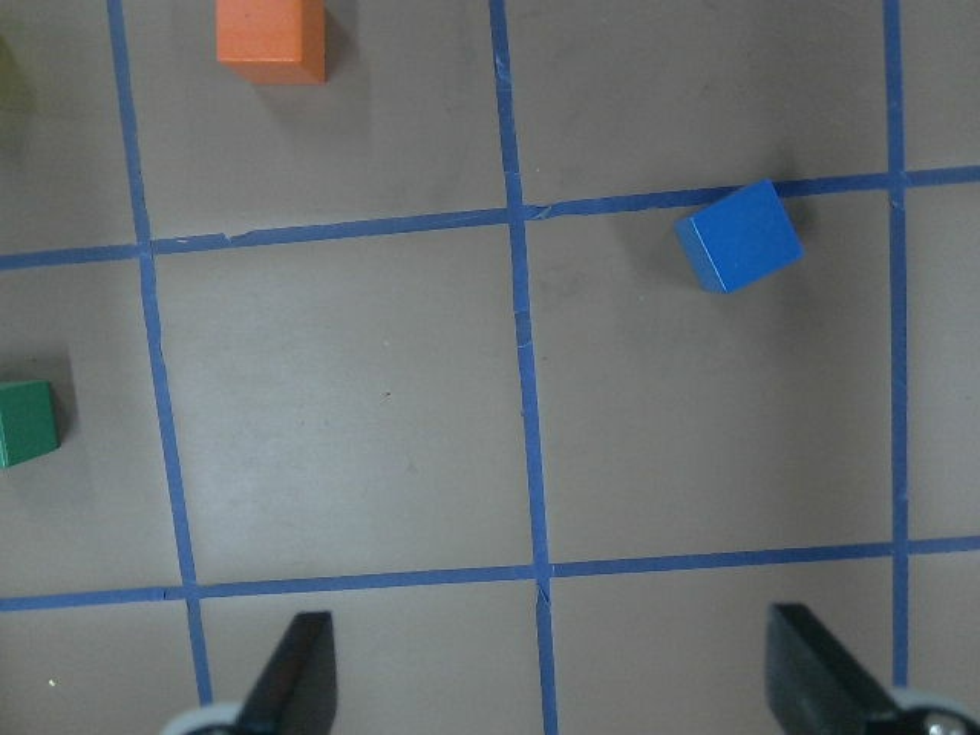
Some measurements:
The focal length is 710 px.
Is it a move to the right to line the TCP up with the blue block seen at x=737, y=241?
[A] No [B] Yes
[B]
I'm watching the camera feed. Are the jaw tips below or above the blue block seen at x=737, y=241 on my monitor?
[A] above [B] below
[B]
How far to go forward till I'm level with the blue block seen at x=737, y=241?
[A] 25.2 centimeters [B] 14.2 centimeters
[A]
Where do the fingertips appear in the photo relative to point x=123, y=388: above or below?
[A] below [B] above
[A]
